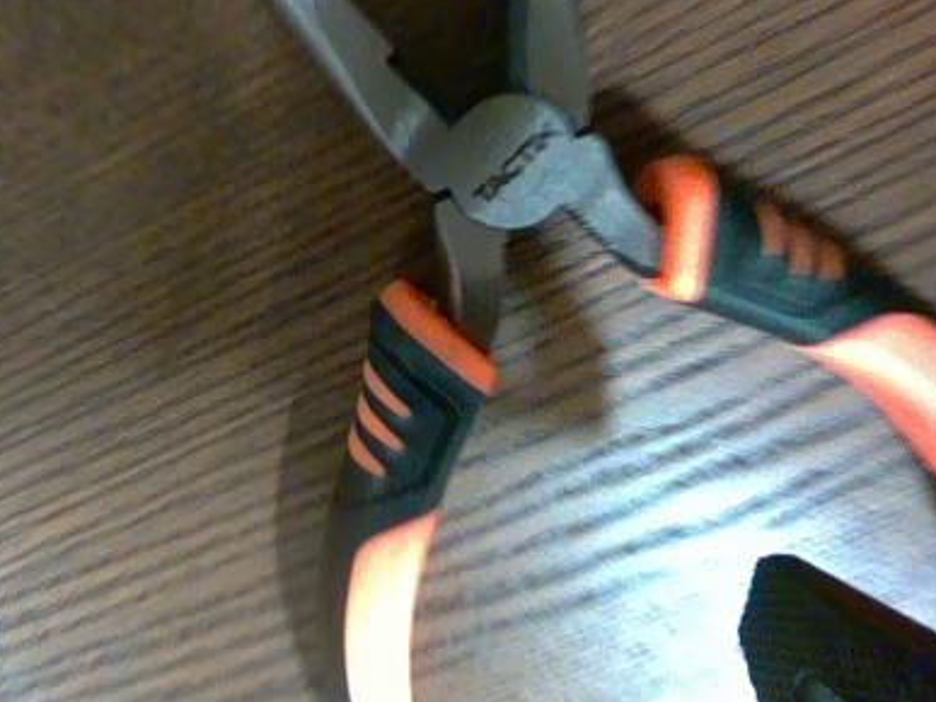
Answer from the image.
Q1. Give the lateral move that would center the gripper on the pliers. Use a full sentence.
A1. With respect to the gripper tips, the lateral displacement of the pliers is 1.8 cm right.

